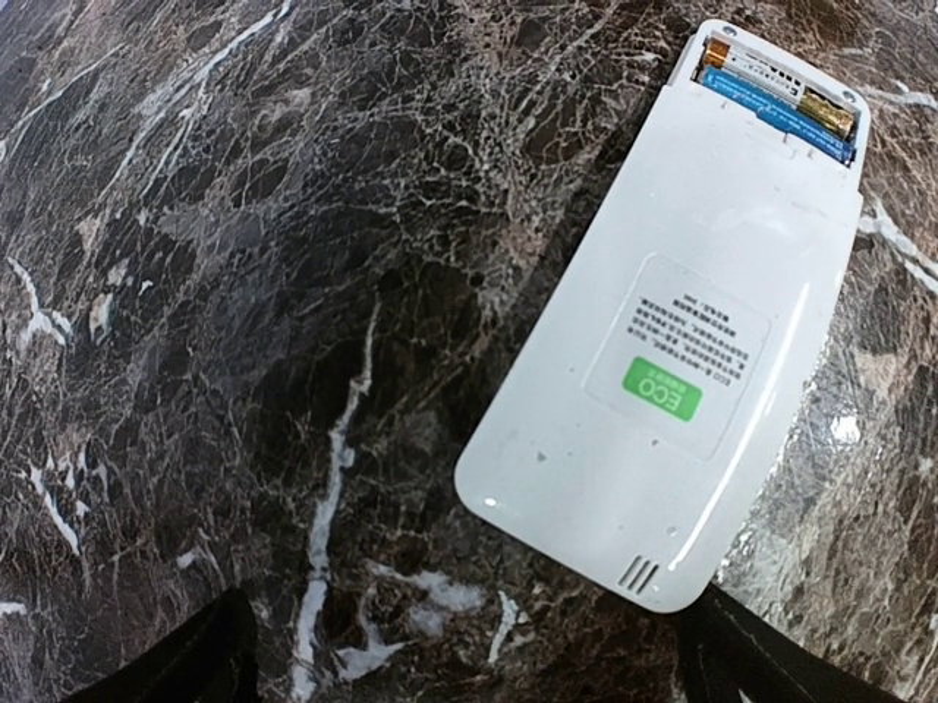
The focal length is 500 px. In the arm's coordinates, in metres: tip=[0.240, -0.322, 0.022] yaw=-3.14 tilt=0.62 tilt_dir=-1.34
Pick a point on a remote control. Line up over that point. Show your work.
Remote control: at (674, 368)
Where the gripper would land: (476, 603)
Gap right in the picture ≈ 0.041 m
Gap up in the picture ≈ 0.049 m
Picture right, in the arm's axes = (cos(yaw), sin(yaw)) = (cos(-3.14), sin(-3.14)) = (-1.000, -0.002)
Picture up, in the arm's axes = (-sin(yaw), cos(yaw)) = (0.002, -1.000)
Move = gap right × picture right + gap up × picture up = 0.041 × (-1.000, -0.002) + 0.049 × (0.002, -1.000) = (-0.041, -0.049) m
Target = tip + move = (0.240, -0.322) + (-0.041, -0.049) = (0.199, -0.371) m
Length of the move = √((-0.041)² + (-0.049)²) = 0.064 m
Lined up before the move (within 0.02 m)? 0.064 ≥ 0.02, so no
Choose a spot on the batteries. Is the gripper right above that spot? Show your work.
Batteries: at (777, 110)
Where the gripper would land: (476, 603)
Gap right in the picture ≈ 0.077 m
Gap up in the picture ≈ 0.108 m
Picture right, in the arm's axes = (cos(yaw), sin(yaw)) = (cos(-3.14), sin(-3.14)) = (-1.000, -0.002)
Picture up, in the arm's axes = (-sin(yaw), cos(yaw)) = (0.002, -1.000)
Move = gap right × picture right + gap up × picture up = 0.077 × (-1.000, -0.002) + 0.108 × (0.002, -1.000) = (-0.077, -0.108) m
Target = tip + move = (0.240, -0.322) + (-0.077, -0.108) = (0.163, -0.430) m
Length of the move = √((-0.077)² + (-0.108)²) = 0.133 m
Lined up (within 0.02 m)? 0.133 ≥ 0.02, so no
